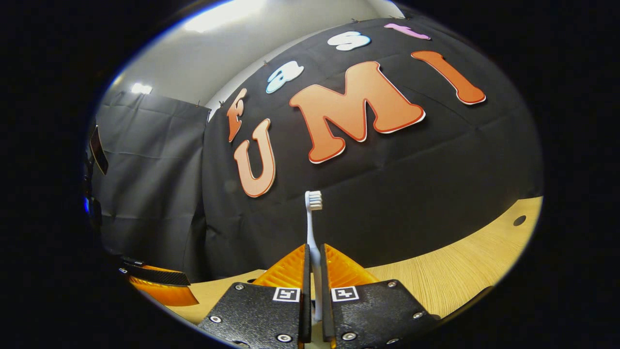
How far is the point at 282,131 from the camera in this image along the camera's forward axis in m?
0.536

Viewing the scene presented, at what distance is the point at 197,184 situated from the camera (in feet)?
2.585

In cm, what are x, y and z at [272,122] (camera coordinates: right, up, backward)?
(-15.5, 25.4, -56.9)

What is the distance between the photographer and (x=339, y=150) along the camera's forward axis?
414 mm

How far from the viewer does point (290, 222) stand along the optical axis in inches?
19.54

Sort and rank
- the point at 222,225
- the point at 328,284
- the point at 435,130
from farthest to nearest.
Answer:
the point at 222,225 > the point at 435,130 > the point at 328,284

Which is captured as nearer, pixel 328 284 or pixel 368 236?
pixel 328 284

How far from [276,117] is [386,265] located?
680mm

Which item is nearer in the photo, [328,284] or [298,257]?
[328,284]

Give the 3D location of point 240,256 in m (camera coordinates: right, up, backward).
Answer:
(-0.354, -0.436, -0.624)

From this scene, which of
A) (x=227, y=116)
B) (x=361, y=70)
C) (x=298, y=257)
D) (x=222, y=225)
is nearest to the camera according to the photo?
(x=298, y=257)

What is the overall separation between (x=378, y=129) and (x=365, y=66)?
27.4 centimetres

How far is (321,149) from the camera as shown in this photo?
44.5 cm

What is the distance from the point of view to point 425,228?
0.936 ft

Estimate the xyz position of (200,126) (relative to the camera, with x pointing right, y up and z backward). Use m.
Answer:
(-0.870, 0.467, -0.915)

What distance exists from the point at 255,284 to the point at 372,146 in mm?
389

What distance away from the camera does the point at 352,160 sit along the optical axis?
1.299 ft

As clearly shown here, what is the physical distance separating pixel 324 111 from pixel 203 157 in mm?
912

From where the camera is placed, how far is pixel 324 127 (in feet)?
1.429

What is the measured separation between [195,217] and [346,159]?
86.5 centimetres

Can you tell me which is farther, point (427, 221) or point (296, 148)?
point (296, 148)

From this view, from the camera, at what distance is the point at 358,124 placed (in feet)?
1.247

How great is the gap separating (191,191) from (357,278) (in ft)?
3.283
